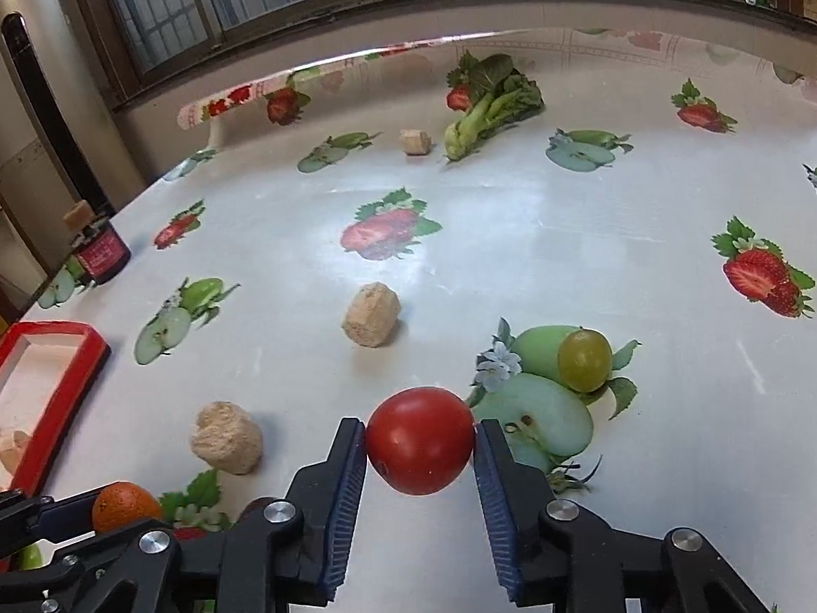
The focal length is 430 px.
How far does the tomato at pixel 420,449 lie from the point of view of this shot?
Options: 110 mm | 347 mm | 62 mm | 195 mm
110 mm
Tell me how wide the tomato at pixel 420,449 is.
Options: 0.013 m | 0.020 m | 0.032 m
0.032 m
